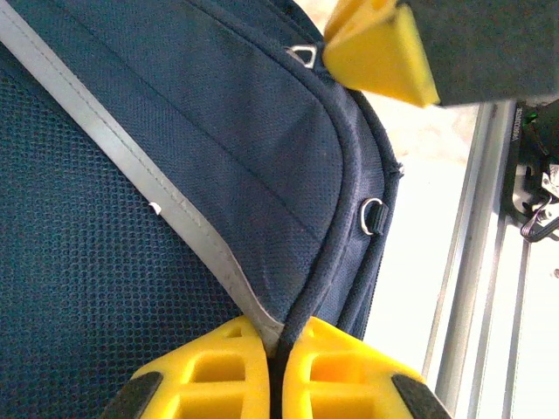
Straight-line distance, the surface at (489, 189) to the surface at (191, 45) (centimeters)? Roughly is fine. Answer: 29 cm.
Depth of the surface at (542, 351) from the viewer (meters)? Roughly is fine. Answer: 0.27 m.
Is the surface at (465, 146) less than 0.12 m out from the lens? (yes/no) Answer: No.
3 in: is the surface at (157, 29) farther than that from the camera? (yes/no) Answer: Yes.
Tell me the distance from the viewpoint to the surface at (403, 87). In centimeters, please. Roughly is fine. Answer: 11 cm.
